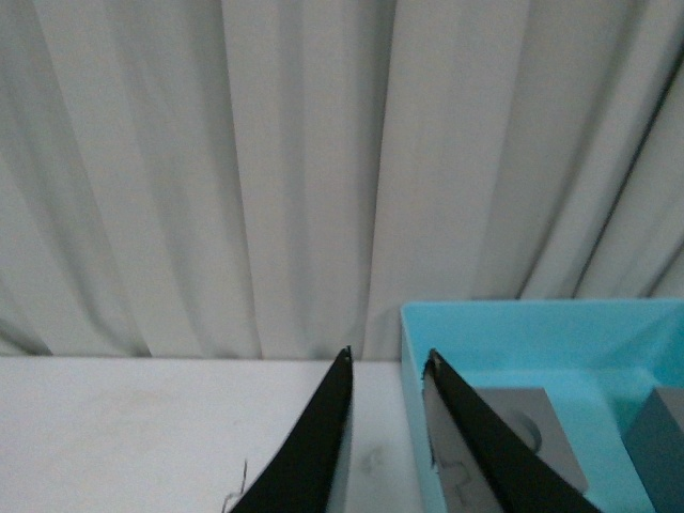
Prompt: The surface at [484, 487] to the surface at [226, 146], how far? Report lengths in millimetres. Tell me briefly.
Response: Somewhere around 341mm.

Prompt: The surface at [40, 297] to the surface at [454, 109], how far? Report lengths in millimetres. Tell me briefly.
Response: Somewhere around 444mm.

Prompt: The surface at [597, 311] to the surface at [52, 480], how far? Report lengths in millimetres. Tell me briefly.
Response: Somewhere around 565mm.

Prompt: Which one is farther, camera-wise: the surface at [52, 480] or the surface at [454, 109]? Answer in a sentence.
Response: I think the surface at [52, 480].

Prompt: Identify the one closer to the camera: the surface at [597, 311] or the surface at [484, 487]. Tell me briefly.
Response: Going with the surface at [484, 487].

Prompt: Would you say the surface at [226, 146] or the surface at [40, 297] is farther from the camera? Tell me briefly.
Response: the surface at [40, 297]

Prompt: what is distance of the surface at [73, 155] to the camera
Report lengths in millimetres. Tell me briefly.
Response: Roughly 362mm.

